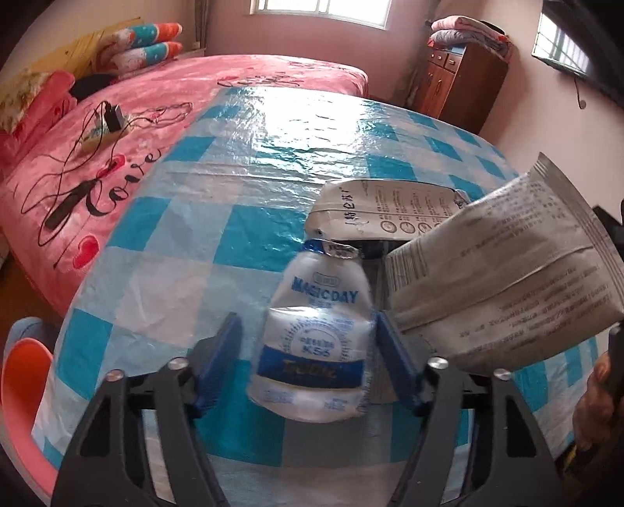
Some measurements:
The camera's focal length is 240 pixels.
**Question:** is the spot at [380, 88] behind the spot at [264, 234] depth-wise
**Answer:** yes

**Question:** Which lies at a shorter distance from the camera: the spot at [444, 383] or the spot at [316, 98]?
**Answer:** the spot at [444, 383]

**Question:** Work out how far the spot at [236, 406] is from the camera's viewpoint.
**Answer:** 4 in

